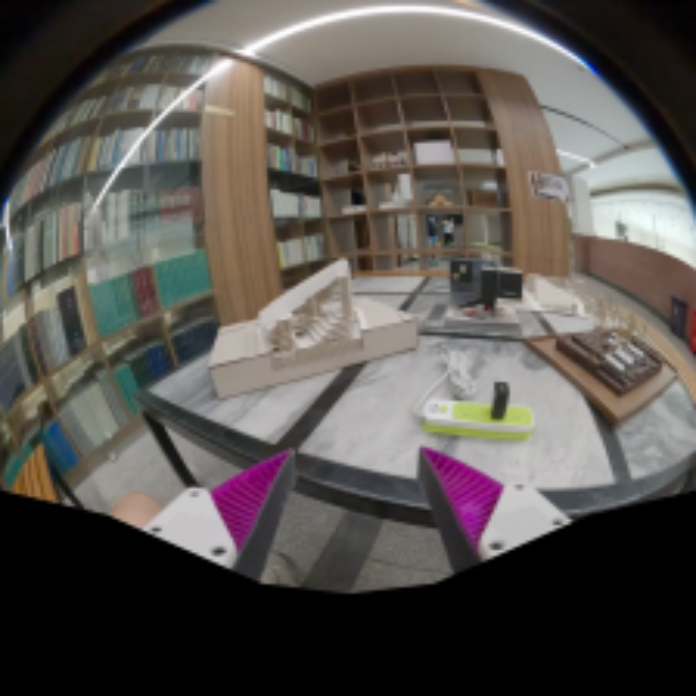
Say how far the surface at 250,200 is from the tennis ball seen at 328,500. This image doesn't seem to have a tennis ball in it.
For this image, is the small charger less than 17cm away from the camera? No
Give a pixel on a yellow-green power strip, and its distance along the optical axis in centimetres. 476,417, 40.0cm
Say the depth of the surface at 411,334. About 73.2cm from the camera.
